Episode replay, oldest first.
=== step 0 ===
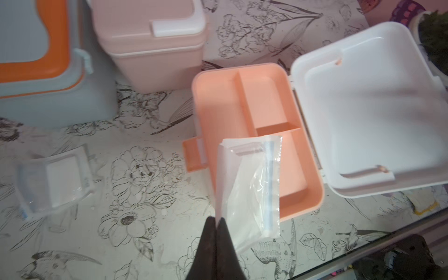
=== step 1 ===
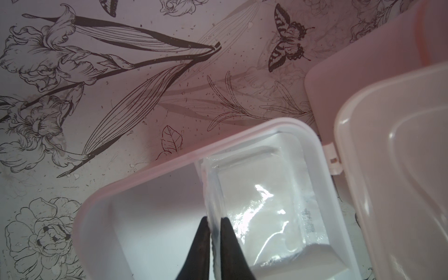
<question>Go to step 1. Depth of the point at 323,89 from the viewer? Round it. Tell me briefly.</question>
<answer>Along the camera's viewing axis, the point at 323,89 is 0.20 metres out.</answer>
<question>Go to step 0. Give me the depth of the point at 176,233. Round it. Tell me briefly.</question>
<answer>From where the picture was taken, the point at 176,233 is about 0.30 metres away.</answer>
